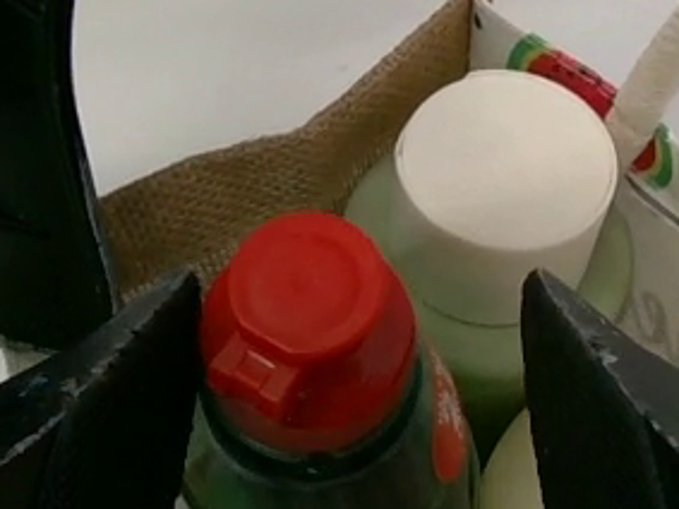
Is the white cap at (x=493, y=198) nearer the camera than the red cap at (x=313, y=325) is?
No.
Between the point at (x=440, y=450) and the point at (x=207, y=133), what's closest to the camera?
The point at (x=440, y=450) is in front.
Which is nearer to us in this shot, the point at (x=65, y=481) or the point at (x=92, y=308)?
The closer one is the point at (x=65, y=481).
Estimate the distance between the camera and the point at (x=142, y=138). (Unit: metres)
Close to 0.399 metres.
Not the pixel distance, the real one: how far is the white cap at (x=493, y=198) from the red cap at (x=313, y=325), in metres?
I'd say 0.083 metres.
